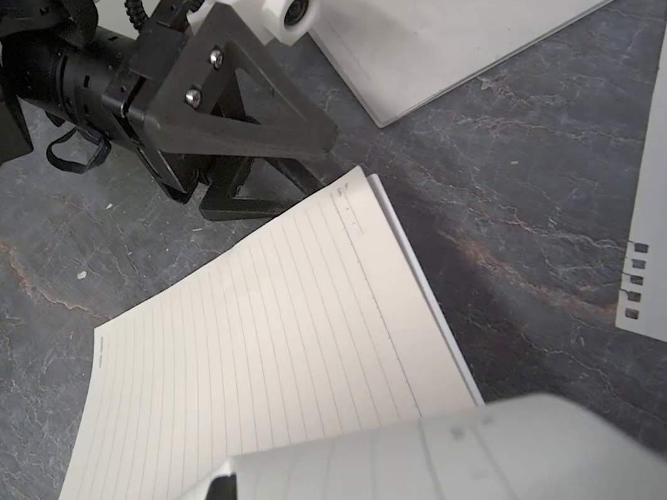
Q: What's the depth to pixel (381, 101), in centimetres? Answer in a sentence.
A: Pixel (381, 101) has a depth from the camera of 34.5 centimeters.
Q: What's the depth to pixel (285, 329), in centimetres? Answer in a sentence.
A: Measured from the camera, pixel (285, 329) is 24.6 centimeters away.
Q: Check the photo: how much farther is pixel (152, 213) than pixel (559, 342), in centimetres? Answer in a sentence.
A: Measured from the camera, pixel (152, 213) sits behind pixel (559, 342) by 5.6 centimeters.
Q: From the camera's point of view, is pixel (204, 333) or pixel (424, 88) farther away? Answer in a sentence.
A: Of pixel (424, 88) and pixel (204, 333), the one farther from the camera is pixel (424, 88).
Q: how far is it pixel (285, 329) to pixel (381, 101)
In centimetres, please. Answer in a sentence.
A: The Euclidean distance from pixel (285, 329) to pixel (381, 101) measures 18.8 centimeters.
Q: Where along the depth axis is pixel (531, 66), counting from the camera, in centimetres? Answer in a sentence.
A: The z-distance from the camera to pixel (531, 66) is 35.2 centimeters.
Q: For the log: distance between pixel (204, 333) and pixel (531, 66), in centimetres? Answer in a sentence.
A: The real-world distance between pixel (204, 333) and pixel (531, 66) is approximately 29.4 centimeters.
